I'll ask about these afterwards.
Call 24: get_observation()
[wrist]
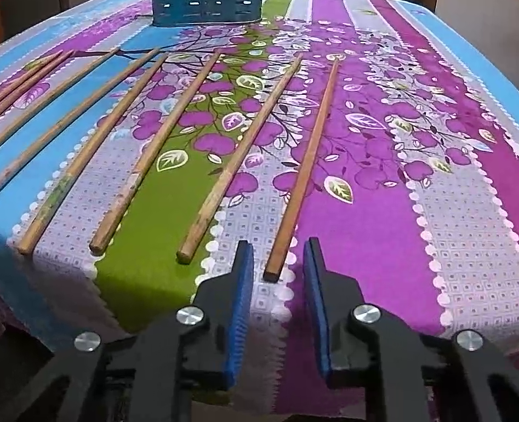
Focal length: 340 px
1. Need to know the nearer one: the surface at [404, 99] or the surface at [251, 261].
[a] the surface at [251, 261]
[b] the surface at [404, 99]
a
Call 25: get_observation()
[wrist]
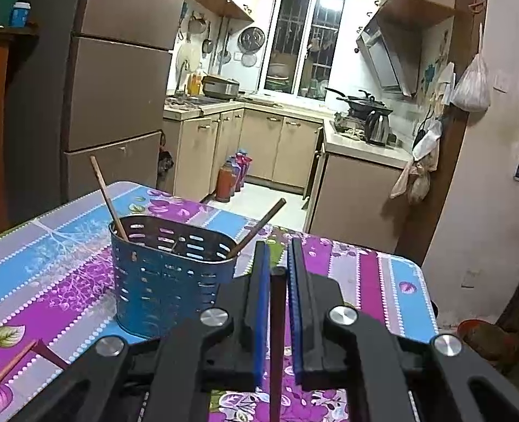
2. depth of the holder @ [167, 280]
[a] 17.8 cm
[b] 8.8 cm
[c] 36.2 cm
c
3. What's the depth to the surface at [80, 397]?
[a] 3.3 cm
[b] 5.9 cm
b
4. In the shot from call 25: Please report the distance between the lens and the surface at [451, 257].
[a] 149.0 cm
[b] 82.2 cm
a
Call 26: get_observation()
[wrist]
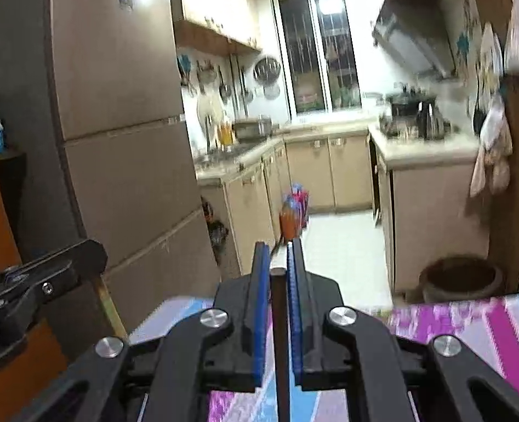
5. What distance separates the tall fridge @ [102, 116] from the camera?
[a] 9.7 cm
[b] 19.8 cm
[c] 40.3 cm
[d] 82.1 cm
d
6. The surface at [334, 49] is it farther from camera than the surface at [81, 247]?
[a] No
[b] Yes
b
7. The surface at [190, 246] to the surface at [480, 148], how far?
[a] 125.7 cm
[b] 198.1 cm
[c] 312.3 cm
a
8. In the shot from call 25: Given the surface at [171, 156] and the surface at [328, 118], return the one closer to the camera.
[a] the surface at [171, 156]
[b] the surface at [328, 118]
a
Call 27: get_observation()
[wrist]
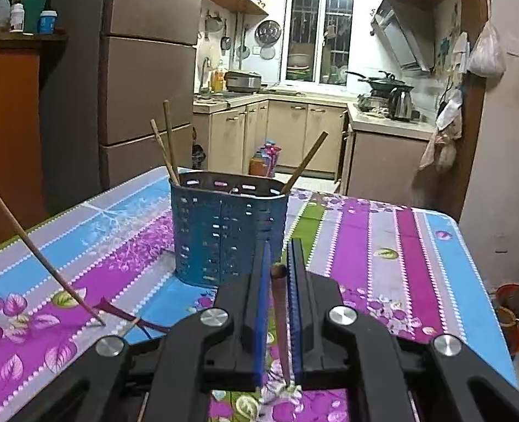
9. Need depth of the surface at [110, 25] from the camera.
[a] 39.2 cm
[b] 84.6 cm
b
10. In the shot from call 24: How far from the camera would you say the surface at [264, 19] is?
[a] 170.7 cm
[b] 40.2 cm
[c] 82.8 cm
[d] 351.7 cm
b
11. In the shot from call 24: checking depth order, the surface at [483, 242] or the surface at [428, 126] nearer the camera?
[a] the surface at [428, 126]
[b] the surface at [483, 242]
b
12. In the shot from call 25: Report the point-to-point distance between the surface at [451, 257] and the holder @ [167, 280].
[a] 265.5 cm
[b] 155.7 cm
b
